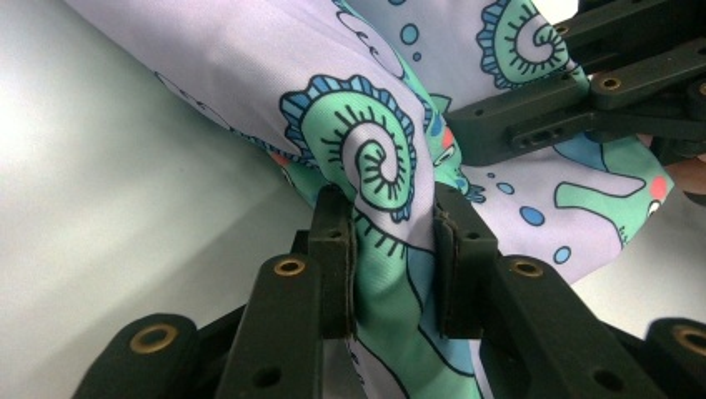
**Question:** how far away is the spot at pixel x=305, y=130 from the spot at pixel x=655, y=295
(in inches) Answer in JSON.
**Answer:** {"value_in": 8.1}

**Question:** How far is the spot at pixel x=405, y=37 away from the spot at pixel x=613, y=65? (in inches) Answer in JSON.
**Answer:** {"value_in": 3.1}

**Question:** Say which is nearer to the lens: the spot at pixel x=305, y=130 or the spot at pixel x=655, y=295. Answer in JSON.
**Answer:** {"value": "spot at pixel x=305, y=130"}

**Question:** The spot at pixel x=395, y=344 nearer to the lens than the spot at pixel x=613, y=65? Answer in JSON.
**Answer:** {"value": true}

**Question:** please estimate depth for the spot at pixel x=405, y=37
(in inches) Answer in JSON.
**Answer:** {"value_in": 5.0}

